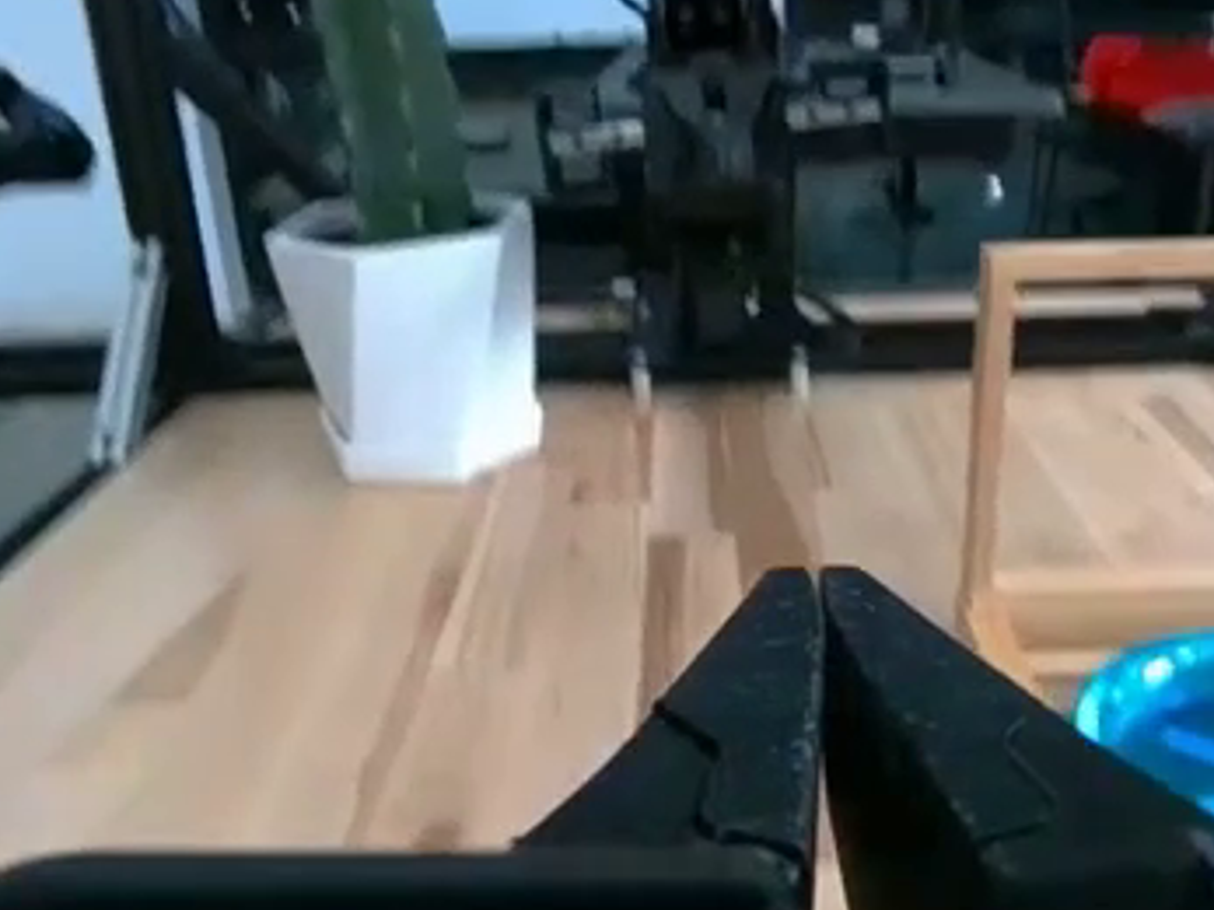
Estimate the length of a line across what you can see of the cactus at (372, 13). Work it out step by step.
True size ≈ 5.8 cm
Edge pixels: (318, 26), (430, 1)
Apparent size = √((430 - 318)² + (26 - 1)²) = 115 px
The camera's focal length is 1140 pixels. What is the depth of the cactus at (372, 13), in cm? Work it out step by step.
Distance from the camera = focal length × true size / apparent size = 1140 × 5.8 / 115 = 57.5 cm
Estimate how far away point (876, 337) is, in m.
0.81
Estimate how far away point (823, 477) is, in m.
0.64
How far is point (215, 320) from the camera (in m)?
0.77
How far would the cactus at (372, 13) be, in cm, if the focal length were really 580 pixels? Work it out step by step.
Distance from the camera = focal length × true size / apparent size = 580 × 5.8 / 115 = 29.3 cm
